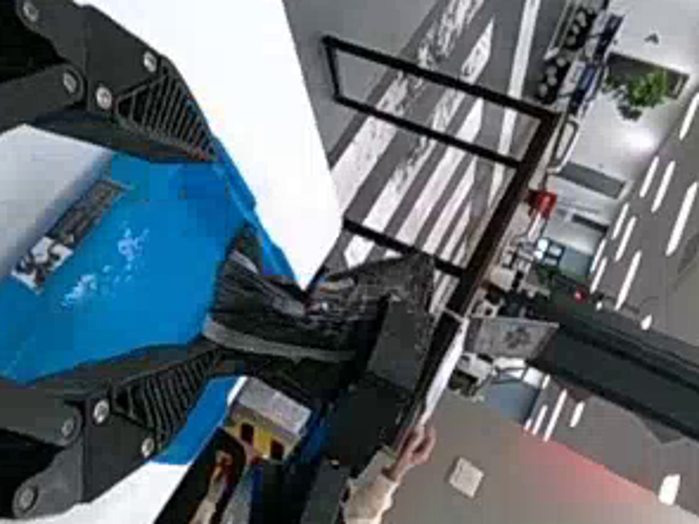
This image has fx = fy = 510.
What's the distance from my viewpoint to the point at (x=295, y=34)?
5.9 ft
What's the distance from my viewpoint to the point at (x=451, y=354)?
4.6 ft
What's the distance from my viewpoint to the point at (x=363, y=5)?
7.0 ft
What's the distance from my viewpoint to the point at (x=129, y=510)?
2.1 ft
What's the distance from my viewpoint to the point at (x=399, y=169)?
11.1 ft
